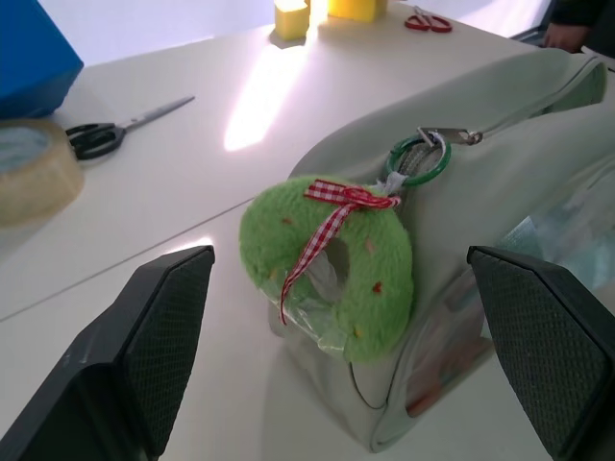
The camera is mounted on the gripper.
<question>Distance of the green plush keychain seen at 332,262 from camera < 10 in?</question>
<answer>Yes</answer>
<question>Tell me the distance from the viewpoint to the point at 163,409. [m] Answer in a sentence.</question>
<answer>In camera coordinates, the point at 163,409 has a depth of 0.071 m.</answer>
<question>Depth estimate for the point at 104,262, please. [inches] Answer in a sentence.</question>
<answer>From the viewpoint of this photo, the point at 104,262 is 11.6 in away.</answer>
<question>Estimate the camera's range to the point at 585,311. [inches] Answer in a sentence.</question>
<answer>From the viewpoint of this photo, the point at 585,311 is 2.6 in away.</answer>
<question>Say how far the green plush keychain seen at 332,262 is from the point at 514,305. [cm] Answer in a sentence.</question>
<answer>The segment joining the green plush keychain seen at 332,262 and the point at 514,305 has a length of 6.5 cm.</answer>
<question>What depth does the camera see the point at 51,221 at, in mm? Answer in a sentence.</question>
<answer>Along the camera's viewing axis, the point at 51,221 is 325 mm out.</answer>
